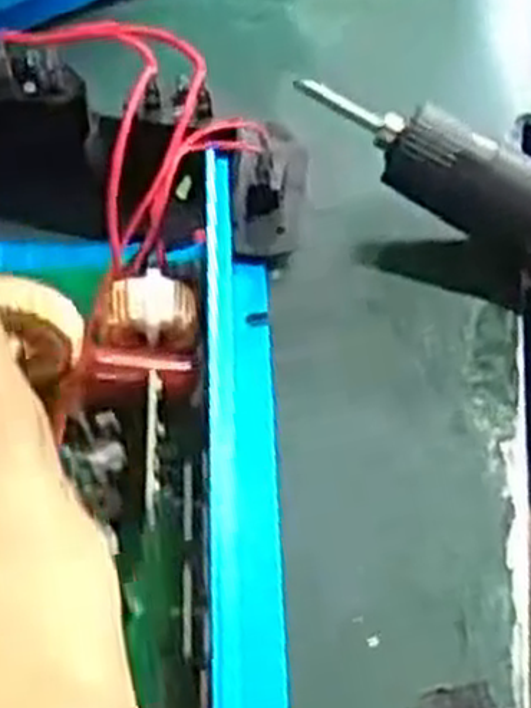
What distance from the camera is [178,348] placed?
1.099 ft

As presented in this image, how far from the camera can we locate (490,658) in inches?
12.86

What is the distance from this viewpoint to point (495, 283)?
0.422 m

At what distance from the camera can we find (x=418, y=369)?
38.3cm

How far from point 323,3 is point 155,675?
1.071 ft

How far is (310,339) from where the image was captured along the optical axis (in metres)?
0.387

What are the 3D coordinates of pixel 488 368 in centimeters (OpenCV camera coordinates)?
(7.8, 0.5, 38.6)

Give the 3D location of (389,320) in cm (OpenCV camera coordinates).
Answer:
(4.4, -1.2, 39.3)

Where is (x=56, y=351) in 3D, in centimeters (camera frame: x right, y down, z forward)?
(-6.1, -0.1, 32.4)

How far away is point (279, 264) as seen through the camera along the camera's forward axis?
39.8 cm

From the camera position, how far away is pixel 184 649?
0.939 ft

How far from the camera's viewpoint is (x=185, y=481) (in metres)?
0.312

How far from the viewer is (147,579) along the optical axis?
0.305 meters
